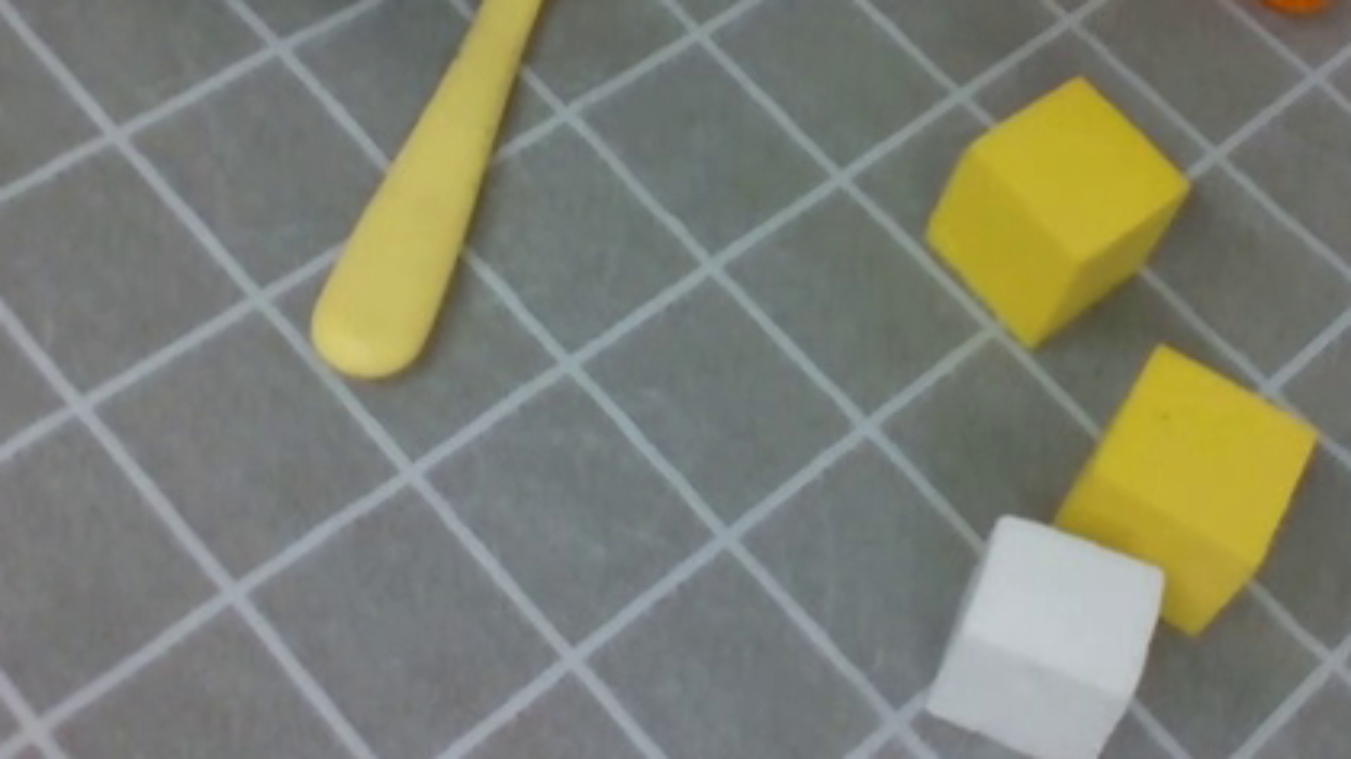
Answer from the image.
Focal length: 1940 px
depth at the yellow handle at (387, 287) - 39.1 centimetres
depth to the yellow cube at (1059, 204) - 40.0 centimetres
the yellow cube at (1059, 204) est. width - 4.8 centimetres
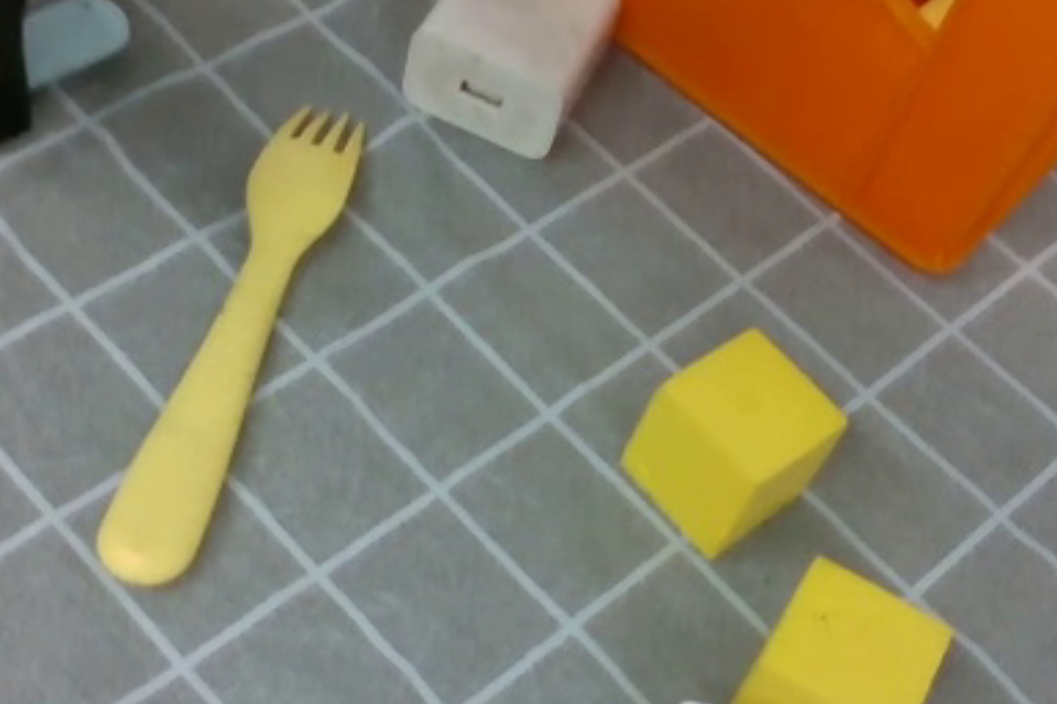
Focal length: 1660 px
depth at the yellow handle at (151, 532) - 38.8 centimetres
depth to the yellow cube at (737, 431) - 40.2 centimetres
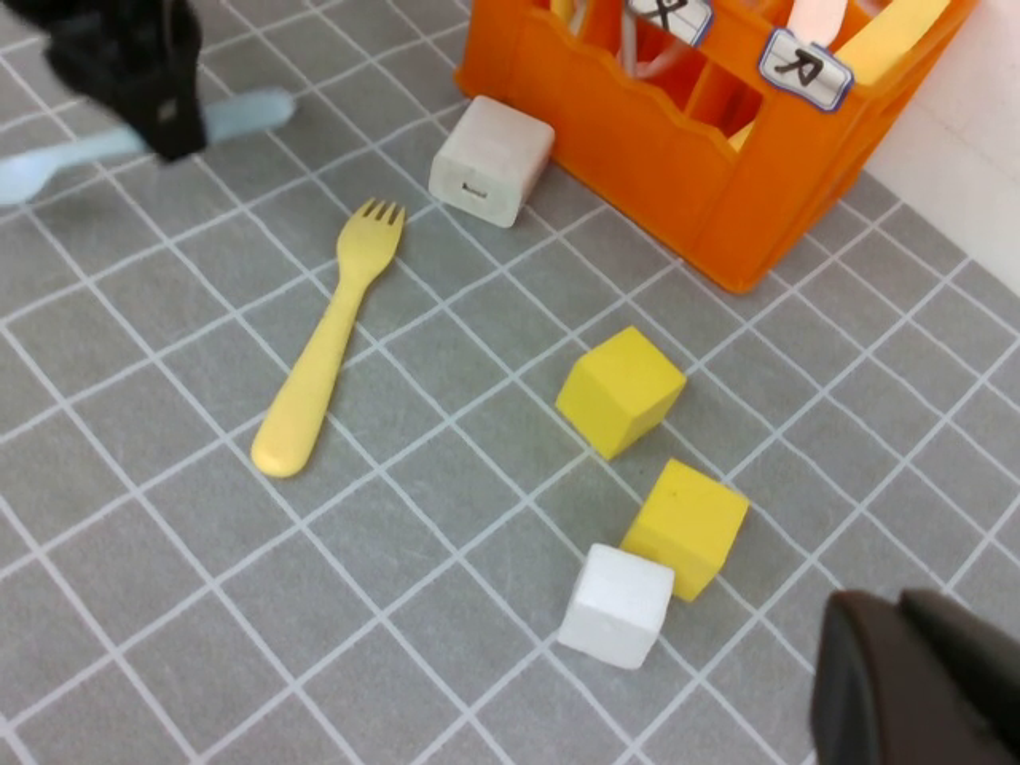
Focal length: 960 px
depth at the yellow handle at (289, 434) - 39.1 centimetres
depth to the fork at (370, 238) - 45.3 centimetres
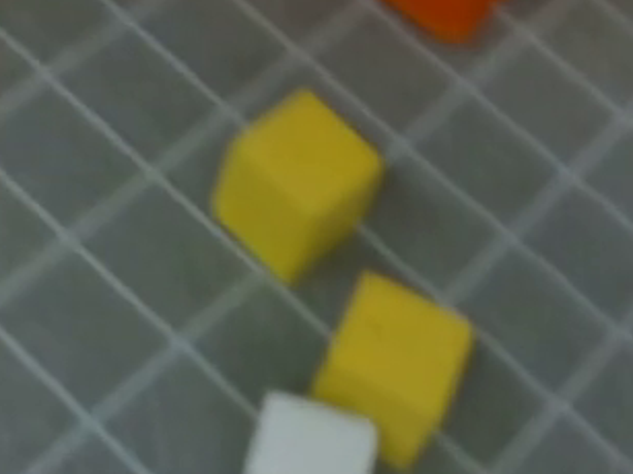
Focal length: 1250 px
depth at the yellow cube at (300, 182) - 38.1 centimetres
